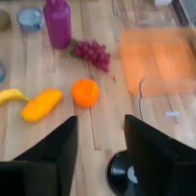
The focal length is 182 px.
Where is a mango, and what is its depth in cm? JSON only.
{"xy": [41, 104], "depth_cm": 45.2}
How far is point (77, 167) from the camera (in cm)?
43.8
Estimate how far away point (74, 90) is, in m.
0.46
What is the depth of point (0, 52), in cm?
56.6
